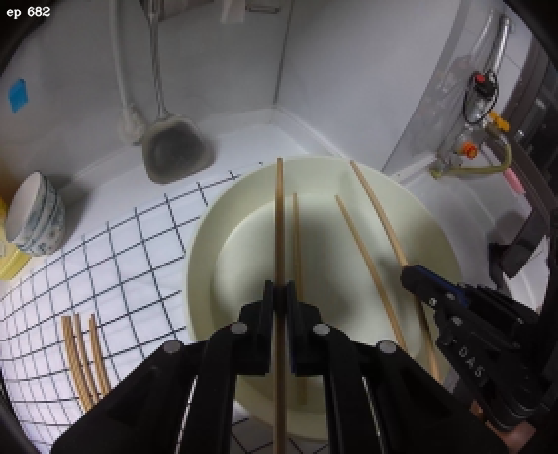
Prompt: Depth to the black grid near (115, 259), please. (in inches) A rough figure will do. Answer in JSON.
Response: {"answer_in": 8}

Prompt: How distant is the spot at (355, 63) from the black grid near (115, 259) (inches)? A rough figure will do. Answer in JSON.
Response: {"answer_in": 16}

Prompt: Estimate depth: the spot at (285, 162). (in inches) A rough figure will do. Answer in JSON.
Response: {"answer_in": 9}

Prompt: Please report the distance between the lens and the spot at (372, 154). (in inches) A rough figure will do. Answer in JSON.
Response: {"answer_in": 11}

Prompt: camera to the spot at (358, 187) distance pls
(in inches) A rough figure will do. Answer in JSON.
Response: {"answer_in": 10}

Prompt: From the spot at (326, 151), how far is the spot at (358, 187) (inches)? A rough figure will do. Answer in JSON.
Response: {"answer_in": 4}

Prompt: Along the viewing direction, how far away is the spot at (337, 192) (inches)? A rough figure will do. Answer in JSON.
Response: {"answer_in": 11}

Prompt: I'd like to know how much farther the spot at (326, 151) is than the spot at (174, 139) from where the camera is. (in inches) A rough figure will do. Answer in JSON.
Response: {"answer_in": 3}

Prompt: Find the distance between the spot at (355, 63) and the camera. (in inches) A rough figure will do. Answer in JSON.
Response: {"answer_in": 8}

